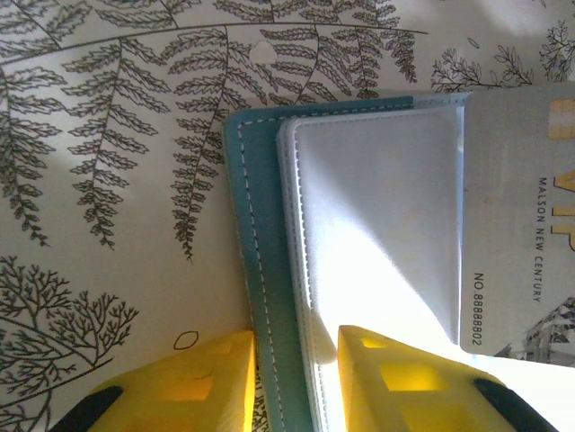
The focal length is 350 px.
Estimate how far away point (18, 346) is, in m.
0.07
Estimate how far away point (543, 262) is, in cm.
10.2
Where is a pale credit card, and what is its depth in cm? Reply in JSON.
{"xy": [517, 238], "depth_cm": 10.4}
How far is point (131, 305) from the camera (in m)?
0.08
